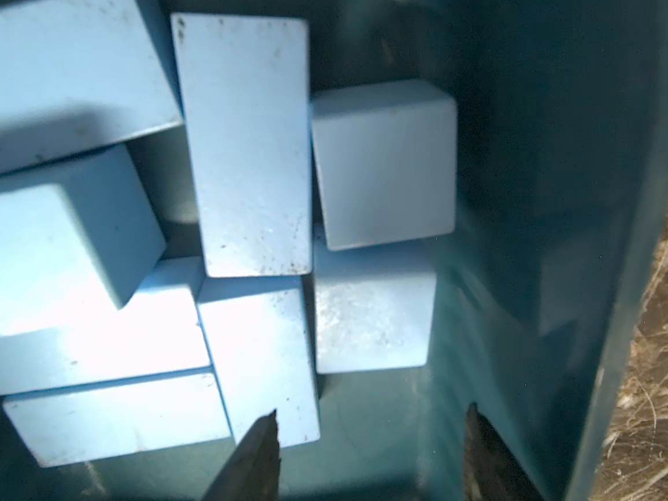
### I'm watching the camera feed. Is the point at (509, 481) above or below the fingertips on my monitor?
In the photo, the point at (509, 481) is below the fingertips.

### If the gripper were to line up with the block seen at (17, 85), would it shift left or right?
Left!

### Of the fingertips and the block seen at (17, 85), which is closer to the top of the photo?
The block seen at (17, 85) is closer to the top edge than the fingertips.

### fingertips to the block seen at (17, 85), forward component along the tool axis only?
It's 20 millimeters.

